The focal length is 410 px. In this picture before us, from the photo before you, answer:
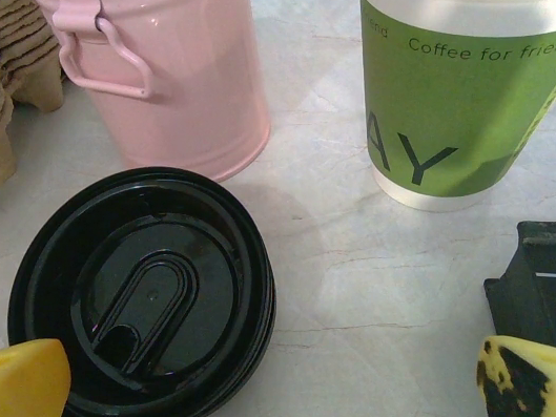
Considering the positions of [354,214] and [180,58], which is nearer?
[180,58]

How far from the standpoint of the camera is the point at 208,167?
0.21m

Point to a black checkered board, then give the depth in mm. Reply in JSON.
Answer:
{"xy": [554, 277], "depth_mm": 129}

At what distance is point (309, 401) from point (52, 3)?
0.577ft

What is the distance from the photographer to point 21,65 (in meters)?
0.24

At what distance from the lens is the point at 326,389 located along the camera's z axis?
0.15 m

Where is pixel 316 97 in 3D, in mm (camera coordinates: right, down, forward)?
(25, -71, 263)

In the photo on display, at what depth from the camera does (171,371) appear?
0.14 meters

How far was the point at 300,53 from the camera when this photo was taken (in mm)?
297

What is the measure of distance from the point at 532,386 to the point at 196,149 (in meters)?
0.16

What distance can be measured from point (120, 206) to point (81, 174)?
0.325 feet

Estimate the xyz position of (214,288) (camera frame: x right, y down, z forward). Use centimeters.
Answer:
(-2.4, 3.0, 15.4)

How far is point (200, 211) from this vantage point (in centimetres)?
15.7

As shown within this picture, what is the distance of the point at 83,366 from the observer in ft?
0.47

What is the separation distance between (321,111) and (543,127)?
122 mm

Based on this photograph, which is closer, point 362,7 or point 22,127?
point 362,7

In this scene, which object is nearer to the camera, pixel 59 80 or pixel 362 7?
pixel 362 7

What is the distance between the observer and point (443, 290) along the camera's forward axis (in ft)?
0.57
